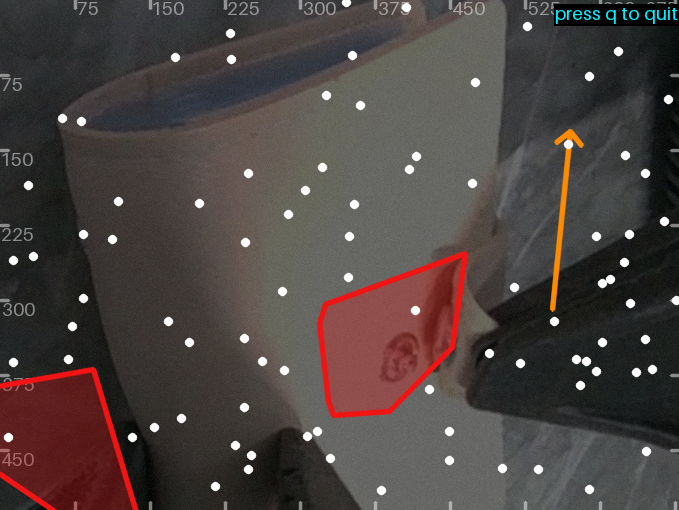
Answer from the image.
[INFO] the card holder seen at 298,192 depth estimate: 13 centimeters
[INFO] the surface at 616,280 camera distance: 14 centimeters
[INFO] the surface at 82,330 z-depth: 14 centimeters
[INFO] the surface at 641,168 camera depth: 26 centimeters
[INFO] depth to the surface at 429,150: 14 centimeters
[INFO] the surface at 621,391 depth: 15 centimeters
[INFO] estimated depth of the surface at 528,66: 21 centimeters
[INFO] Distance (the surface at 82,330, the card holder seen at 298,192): 4 centimeters
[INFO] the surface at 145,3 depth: 14 centimeters
